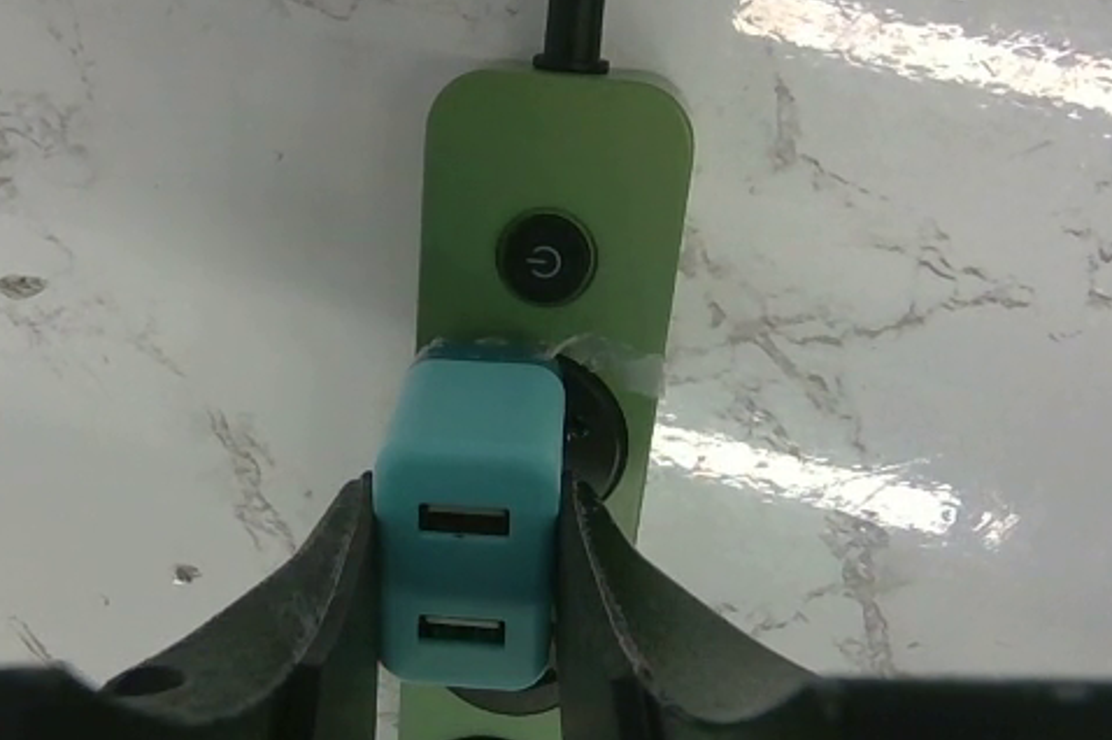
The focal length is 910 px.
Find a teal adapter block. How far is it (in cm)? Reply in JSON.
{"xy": [471, 459], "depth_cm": 12.4}
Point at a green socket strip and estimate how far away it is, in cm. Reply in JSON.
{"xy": [594, 152], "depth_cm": 14.9}
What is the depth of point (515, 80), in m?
0.147
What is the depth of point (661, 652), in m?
0.080
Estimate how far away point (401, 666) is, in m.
0.132
